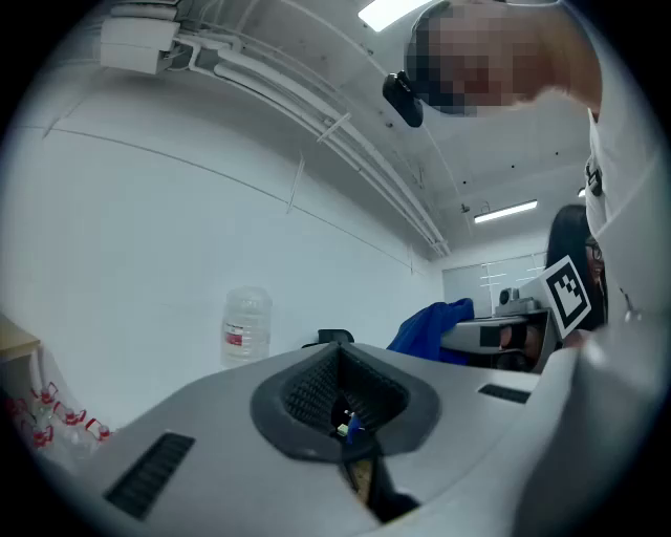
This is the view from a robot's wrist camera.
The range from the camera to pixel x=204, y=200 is 80.4 cm.
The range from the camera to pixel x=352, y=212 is 183.4 cm.
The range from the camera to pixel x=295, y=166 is 134.7 cm.
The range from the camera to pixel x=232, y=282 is 87.4 cm.
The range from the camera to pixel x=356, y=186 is 200.7 cm.
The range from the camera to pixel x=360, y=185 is 206.8 cm.
